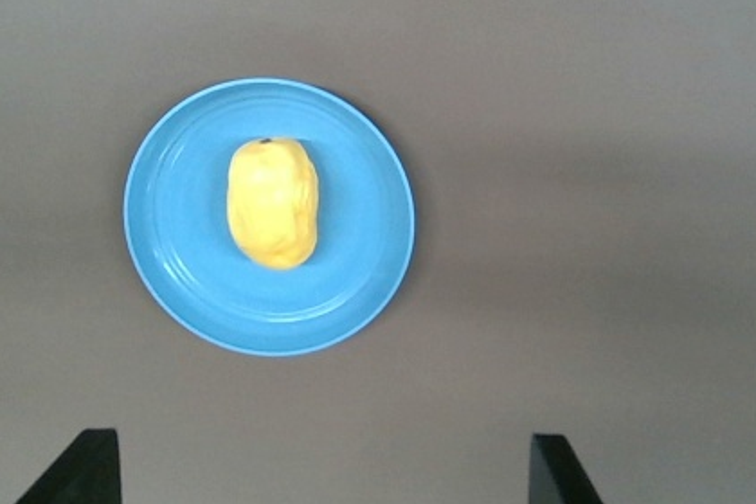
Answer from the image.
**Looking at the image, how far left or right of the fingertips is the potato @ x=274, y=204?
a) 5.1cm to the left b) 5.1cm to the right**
a) 5.1cm to the left

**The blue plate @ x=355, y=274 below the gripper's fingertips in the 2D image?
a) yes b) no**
b) no

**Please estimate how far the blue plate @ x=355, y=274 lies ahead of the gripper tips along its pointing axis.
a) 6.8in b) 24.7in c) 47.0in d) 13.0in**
d) 13.0in

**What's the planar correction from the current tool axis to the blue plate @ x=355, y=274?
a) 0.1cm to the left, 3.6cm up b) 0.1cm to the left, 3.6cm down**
b) 0.1cm to the left, 3.6cm down

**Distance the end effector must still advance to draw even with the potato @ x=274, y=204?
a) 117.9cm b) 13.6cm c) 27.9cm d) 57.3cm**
c) 27.9cm

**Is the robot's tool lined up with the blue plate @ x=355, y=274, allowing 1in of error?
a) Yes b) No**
b) No

